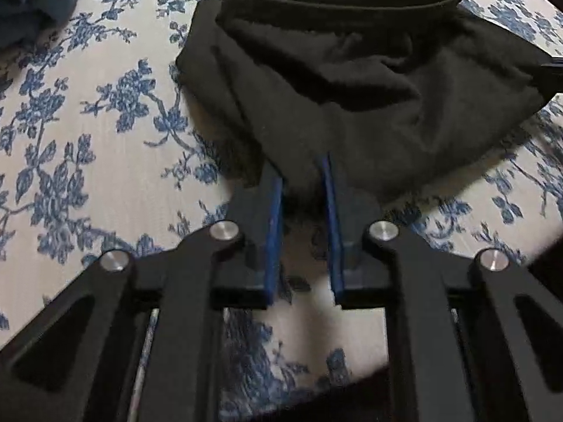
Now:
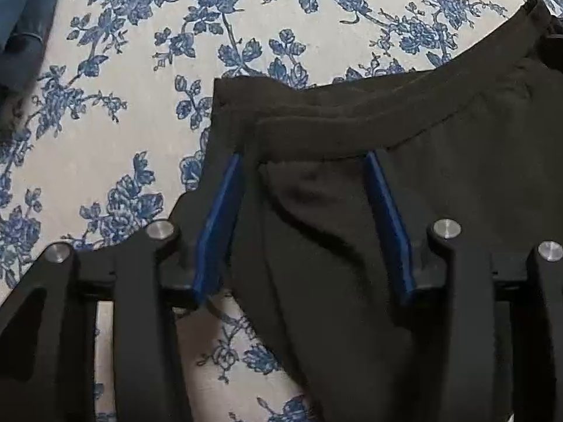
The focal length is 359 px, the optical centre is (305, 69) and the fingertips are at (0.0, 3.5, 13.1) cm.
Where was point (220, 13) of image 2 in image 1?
out of view
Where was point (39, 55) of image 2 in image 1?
[73, 4]
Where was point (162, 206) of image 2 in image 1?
[154, 86]
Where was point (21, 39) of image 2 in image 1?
out of view
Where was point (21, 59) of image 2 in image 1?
[64, 1]
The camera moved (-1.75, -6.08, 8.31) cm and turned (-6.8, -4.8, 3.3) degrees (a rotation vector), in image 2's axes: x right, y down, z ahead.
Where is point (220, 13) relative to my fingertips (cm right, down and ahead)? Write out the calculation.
Same point in image 1: out of view, so can't triangulate
Estimated depth ≈ 19.0 cm
Right of the camera = (x − centre x) × depth ÷ focal length = (220 − 305) × 19.0 ÷ 359 = -4.5 cm
Down from the camera = (y − centre y) × depth ÷ focal length = (13 − 69) × 19.0 ÷ 359 = -3.0 cm
Offset = (right, down, depth) − fingertips = (-4.5, -3.0, 19.0) − (0.0, 3.5, 13.1) = (-4.5, -6.5, 5.9) cm
Between the fingers? no
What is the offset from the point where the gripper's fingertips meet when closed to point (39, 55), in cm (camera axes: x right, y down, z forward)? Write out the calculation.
Same point in image 1: (73, 4)
Lens distortion: too large to triangulate
Estimated depth ≈ 15.7 cm
Right of the camera ≈ -14.6 cm
Down from the camera ≈ -0.8 cm
Offset = (right, down, depth) − fingertips = (-14.6, -0.8, 15.7) − (0.0, 3.5, 13.1) = (-14.6, -4.3, 2.6) cm
Between the fingers? no
